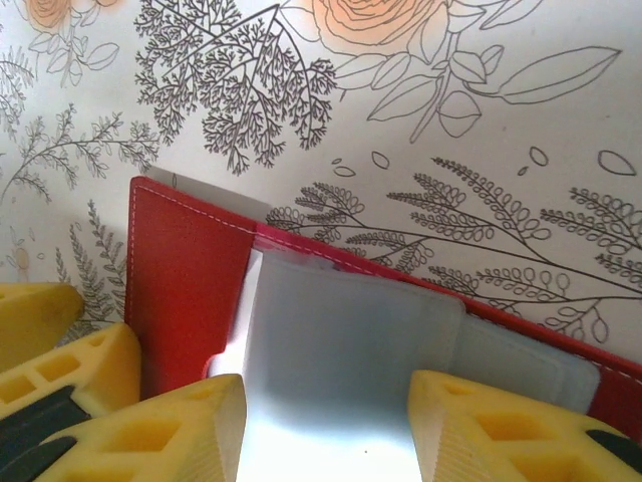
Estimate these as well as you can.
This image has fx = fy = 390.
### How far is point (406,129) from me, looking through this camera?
3.6 inches

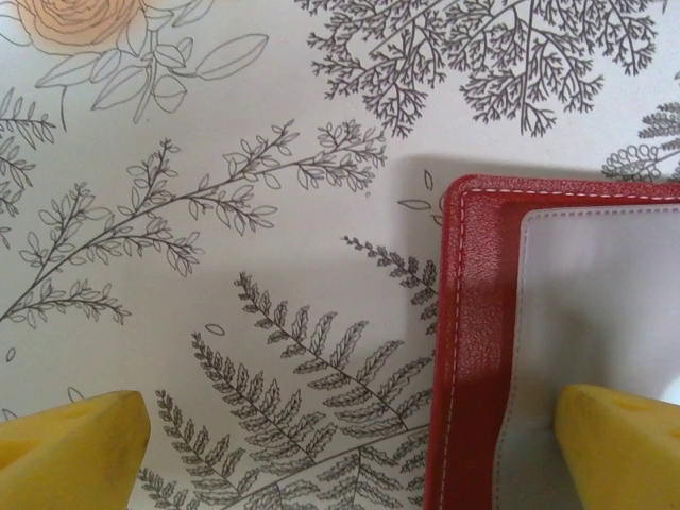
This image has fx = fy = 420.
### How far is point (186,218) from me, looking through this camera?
4.2 inches

